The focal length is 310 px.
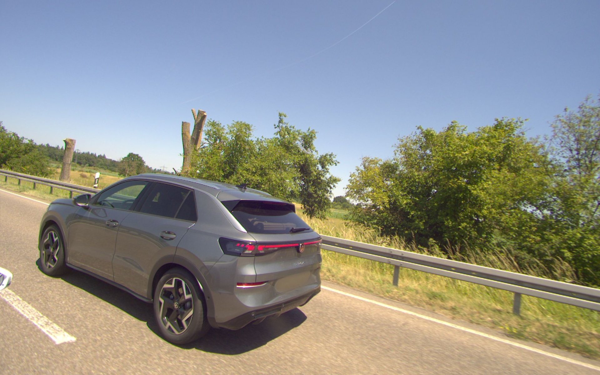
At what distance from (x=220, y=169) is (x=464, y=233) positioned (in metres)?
12.1

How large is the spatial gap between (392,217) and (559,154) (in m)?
7.07

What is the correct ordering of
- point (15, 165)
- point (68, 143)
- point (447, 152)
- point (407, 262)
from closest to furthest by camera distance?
point (407, 262) < point (447, 152) < point (68, 143) < point (15, 165)

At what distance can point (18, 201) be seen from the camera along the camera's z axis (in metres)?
11.3

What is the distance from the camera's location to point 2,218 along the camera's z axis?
7.79 meters

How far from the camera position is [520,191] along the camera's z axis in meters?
9.23

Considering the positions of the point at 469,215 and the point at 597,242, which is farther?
the point at 469,215

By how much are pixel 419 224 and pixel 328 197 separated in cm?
1298

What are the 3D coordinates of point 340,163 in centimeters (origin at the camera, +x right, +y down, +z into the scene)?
(333, -268, 2634)

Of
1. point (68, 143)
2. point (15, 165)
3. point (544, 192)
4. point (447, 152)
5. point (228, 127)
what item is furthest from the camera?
point (15, 165)

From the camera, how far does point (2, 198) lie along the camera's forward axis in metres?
11.5

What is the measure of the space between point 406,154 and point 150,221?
15.0m

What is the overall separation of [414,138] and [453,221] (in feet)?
14.3

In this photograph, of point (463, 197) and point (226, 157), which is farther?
point (226, 157)

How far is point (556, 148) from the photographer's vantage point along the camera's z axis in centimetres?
977

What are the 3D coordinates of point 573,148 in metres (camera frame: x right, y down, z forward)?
(7.81, -1.30, 8.85)

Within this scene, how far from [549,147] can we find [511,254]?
10.2 ft

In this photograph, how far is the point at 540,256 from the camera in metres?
7.84

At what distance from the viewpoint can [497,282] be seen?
5169 mm

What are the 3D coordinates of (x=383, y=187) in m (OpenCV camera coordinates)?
(4.29, -0.44, 16.00)

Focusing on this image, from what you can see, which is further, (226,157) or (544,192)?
(226,157)

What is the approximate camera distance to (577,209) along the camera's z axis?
7657mm

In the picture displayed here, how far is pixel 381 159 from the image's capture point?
20.2 metres
